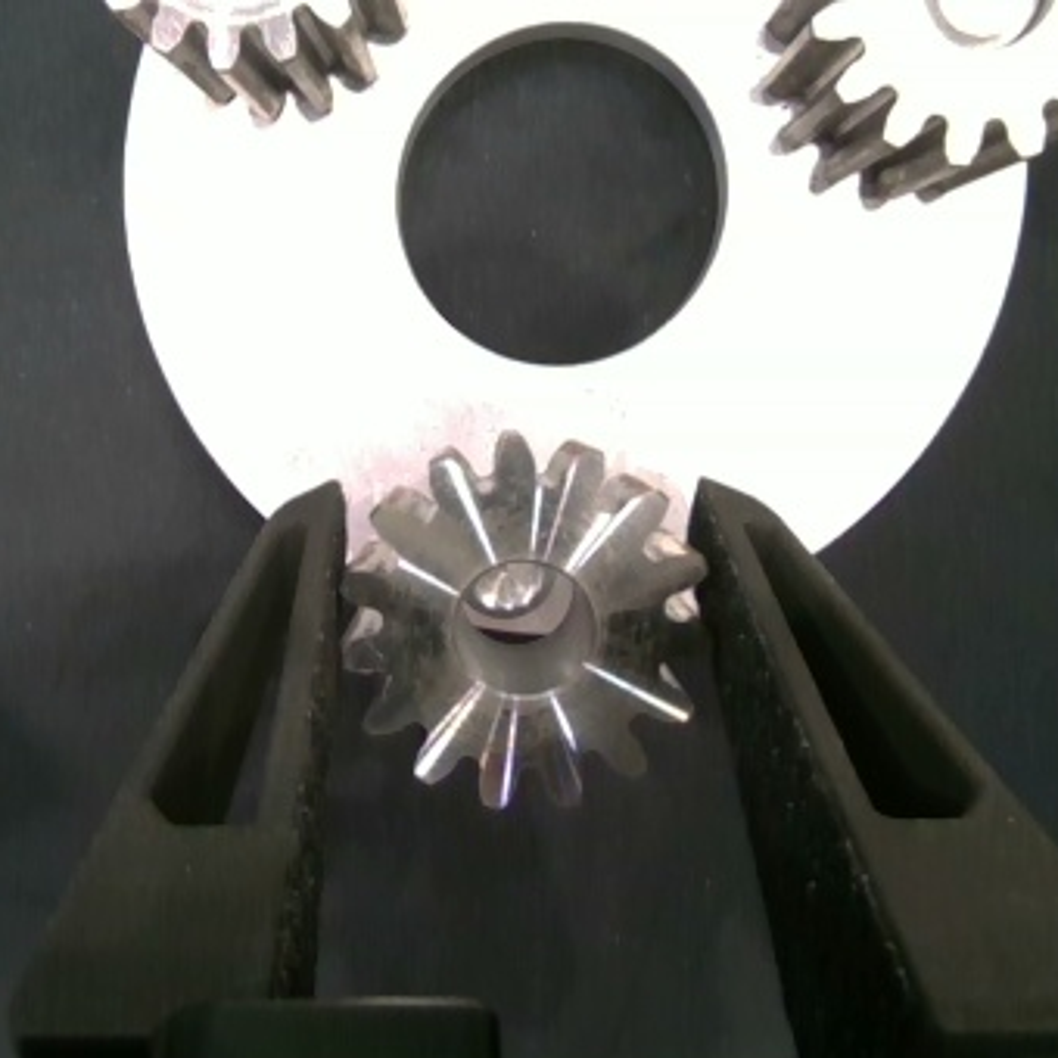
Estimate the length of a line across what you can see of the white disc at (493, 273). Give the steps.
Actual size ≈ 13.3 cm
Opposite edges: (135, 273), (1006, 273)
Apparent size = 1006 - 135 = 871 px
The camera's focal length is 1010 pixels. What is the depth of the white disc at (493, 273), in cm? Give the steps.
Distance = focal length · actual size / apparent size = 1010 · 13.3 / 871 = 15.4 cm
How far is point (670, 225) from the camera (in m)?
0.158
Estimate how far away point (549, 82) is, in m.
0.156
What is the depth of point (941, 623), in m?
0.166
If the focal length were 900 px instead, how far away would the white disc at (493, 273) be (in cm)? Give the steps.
Distance = focal length · actual size / apparent size = 900 · 13.3 / 871 = 13.7 cm
